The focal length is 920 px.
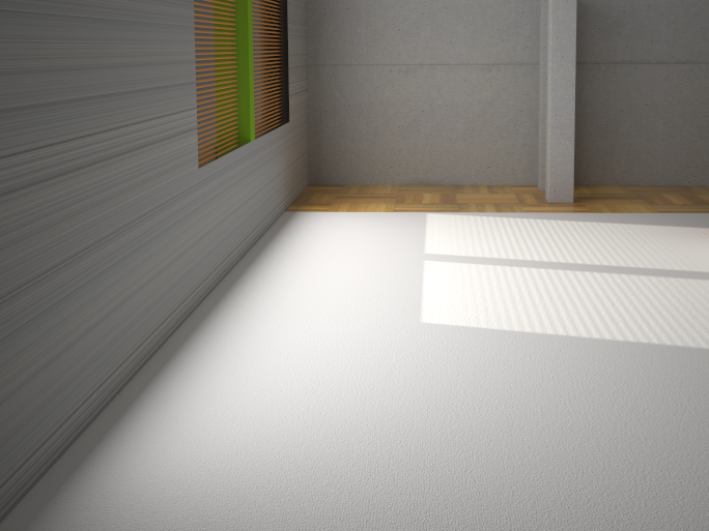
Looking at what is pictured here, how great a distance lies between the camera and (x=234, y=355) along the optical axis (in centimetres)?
383

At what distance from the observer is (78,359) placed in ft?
9.99

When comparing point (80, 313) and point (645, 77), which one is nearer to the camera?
point (80, 313)

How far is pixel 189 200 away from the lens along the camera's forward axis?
169 inches

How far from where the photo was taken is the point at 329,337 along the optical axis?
13.2ft

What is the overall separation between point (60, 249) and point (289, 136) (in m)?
4.45

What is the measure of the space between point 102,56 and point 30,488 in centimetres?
140

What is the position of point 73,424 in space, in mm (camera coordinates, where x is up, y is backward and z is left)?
(-499, -3029, 891)

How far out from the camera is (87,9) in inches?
117

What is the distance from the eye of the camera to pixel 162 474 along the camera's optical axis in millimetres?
2819

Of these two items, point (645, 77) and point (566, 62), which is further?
point (645, 77)

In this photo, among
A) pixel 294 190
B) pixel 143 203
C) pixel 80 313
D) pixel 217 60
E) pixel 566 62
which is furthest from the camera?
pixel 294 190

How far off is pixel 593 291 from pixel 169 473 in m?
2.62

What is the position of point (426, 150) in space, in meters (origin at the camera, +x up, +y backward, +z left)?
(1.03, -8.20, -0.65)

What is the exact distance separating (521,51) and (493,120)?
66 cm

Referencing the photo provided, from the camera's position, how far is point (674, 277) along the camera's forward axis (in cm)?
493

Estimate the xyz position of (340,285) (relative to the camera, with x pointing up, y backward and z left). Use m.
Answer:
(-0.10, -4.89, 0.07)

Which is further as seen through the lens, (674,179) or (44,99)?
(674,179)

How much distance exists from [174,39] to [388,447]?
2.06 m

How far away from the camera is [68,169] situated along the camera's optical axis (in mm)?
2892

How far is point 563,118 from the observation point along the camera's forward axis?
7.09m

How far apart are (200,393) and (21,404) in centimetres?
87

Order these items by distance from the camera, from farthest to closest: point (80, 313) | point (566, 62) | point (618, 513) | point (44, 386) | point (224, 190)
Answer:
point (566, 62)
point (224, 190)
point (80, 313)
point (44, 386)
point (618, 513)
